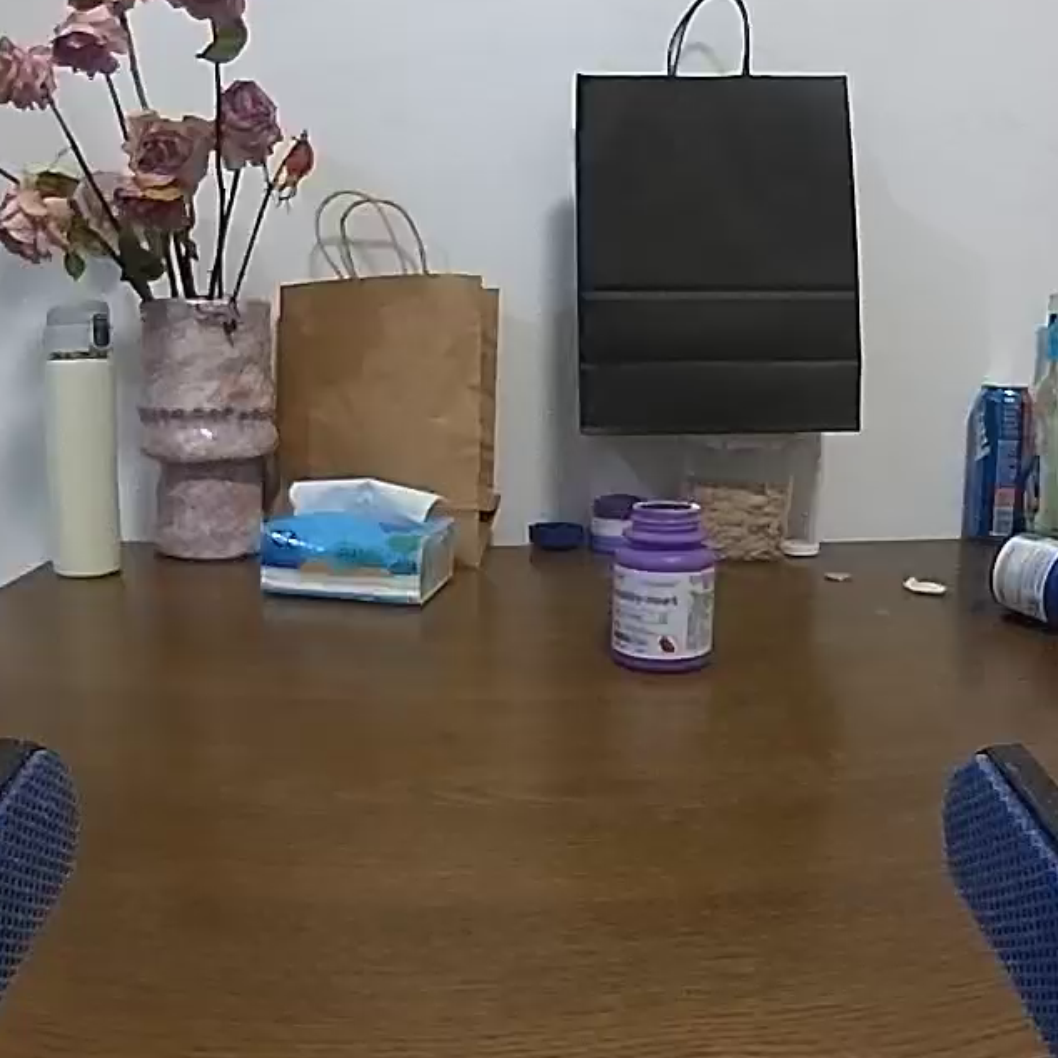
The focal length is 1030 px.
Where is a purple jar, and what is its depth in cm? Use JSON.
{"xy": [659, 591], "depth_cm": 61.5}
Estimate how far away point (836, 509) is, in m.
1.039
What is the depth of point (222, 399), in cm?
89.8
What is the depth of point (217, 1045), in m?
0.260
